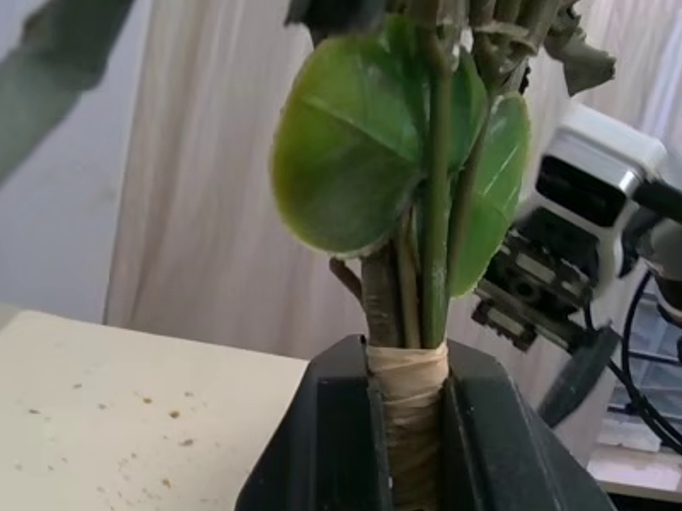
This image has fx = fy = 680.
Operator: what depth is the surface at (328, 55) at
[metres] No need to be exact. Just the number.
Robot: 0.08
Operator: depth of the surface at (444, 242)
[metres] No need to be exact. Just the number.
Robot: 0.08
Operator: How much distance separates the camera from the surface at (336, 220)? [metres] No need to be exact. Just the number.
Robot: 0.08
